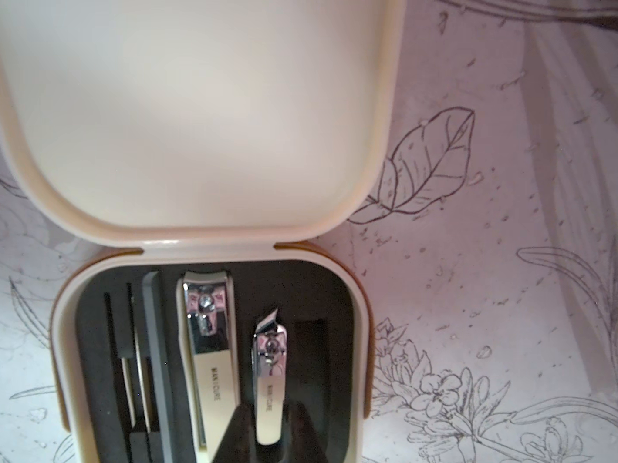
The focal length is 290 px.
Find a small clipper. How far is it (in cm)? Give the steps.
Pixel: (271, 334)
Edge pixels: (253, 376), (285, 377)
Apparent size = √((285 − 253)² + (377 − 376)²) = 32 px
Physical size ≈ 1.2 cm
Distance = focal length × physical size ÷ apparent size = 290 × 1.2 ÷ 32 = 10.9 cm
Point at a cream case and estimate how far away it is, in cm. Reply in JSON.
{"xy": [193, 124], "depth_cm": 8.2}
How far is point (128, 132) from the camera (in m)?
0.083
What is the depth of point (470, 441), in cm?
13.8
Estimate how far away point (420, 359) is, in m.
0.127
